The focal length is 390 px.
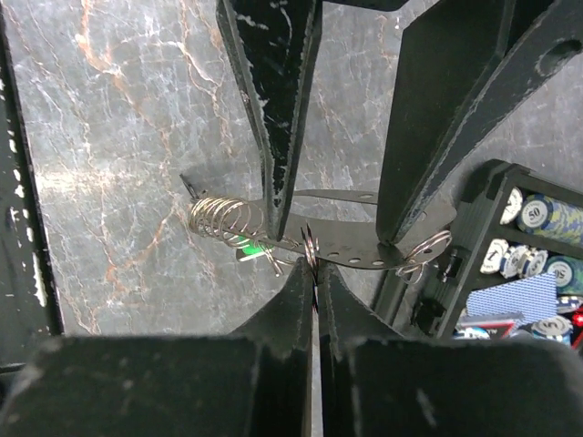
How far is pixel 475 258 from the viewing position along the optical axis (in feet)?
1.16

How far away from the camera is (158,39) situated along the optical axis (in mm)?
293

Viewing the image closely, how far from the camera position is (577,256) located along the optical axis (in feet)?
1.29

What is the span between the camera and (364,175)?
365mm

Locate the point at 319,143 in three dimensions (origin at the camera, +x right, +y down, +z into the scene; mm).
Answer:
(25, -66, 346)

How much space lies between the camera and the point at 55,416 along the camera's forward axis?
0.103 feet

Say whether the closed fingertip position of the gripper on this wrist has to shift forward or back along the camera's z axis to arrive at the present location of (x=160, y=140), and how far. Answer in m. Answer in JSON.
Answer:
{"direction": "forward", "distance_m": 0.165}

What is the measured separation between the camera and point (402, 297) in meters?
0.39

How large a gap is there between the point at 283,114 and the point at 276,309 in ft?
0.15

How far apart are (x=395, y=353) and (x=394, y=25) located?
354 mm

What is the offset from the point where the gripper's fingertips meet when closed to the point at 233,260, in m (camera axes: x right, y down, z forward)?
(-0.061, 0.021, 0.211)

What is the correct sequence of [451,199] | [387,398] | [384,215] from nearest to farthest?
[387,398]
[384,215]
[451,199]

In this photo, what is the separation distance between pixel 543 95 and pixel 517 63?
1.251ft

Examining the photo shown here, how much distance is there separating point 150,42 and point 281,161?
23.9 cm

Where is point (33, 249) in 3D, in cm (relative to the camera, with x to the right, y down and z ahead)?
(-19.8, 2.4, 31.7)

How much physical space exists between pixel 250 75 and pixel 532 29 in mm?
59

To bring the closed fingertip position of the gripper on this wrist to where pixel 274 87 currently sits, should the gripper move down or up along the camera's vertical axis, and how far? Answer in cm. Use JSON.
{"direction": "up", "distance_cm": 4.7}

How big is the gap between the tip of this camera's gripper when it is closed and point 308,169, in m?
0.21

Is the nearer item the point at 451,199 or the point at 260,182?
the point at 260,182

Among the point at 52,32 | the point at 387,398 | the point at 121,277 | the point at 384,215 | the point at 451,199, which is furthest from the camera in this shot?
the point at 451,199

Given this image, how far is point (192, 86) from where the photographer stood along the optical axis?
0.31 metres

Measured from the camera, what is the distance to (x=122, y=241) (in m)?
0.33

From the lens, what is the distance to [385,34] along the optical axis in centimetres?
33.0

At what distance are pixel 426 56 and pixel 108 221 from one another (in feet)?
0.93

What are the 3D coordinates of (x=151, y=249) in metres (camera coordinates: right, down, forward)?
(-0.116, 0.026, 0.339)

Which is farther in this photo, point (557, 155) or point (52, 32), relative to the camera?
point (557, 155)

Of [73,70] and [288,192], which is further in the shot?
[73,70]
